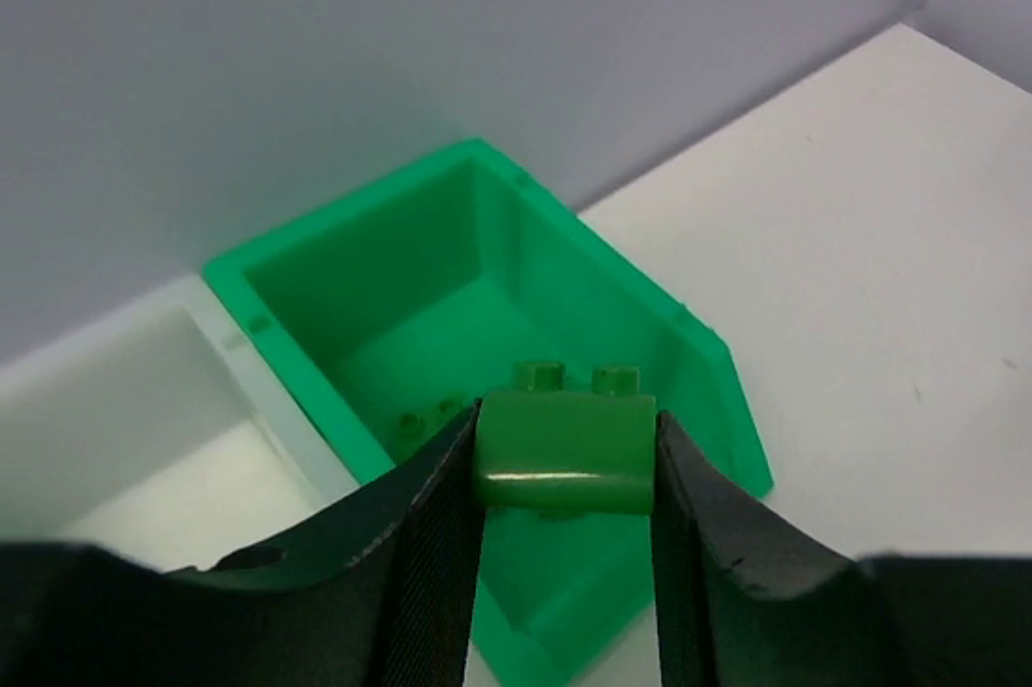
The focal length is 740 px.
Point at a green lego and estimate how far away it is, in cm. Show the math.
Location: (564, 461)
Opposite edges: (477, 438), (655, 443)
Span in pixels = √((655 - 477)² + (443 - 438)²) = 178 px
Real span ≈ 3.1 cm
Depth = focal length · real span / span in pixels = 740 · 3.1 / 178 = 12.9 cm
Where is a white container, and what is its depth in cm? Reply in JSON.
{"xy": [113, 425], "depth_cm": 25.9}
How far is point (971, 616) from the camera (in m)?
0.032
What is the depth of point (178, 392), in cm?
27.1
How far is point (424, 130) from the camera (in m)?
0.288
